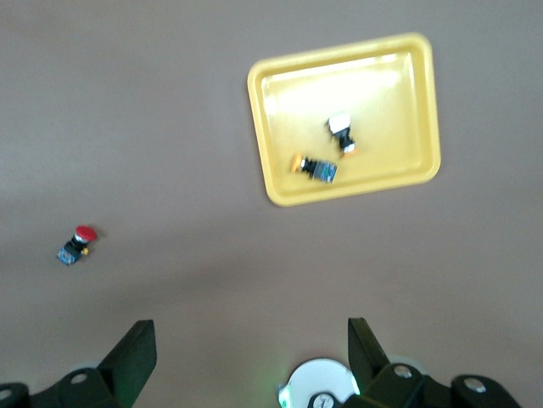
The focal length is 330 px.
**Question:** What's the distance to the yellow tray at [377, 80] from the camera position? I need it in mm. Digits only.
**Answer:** 610

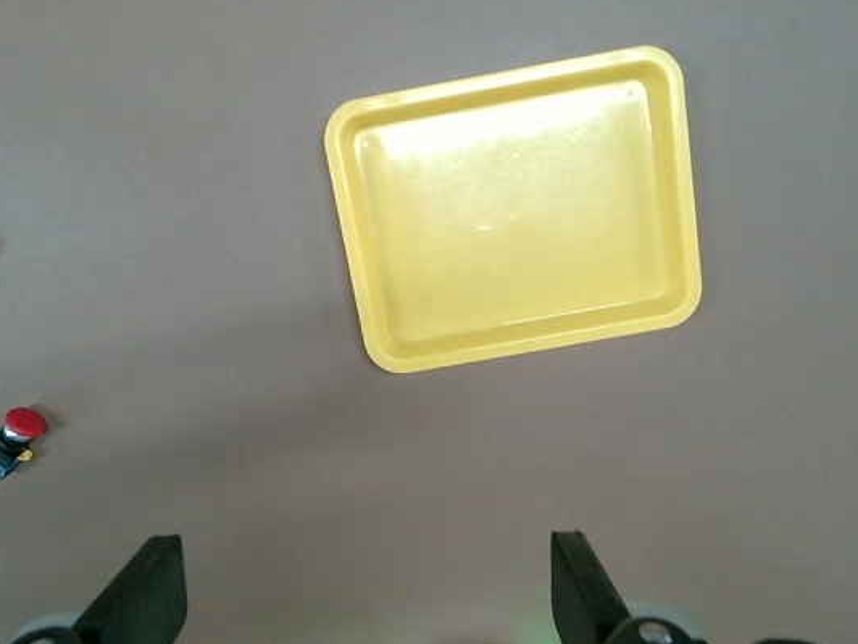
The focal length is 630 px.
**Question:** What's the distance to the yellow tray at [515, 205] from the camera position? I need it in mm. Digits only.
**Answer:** 612

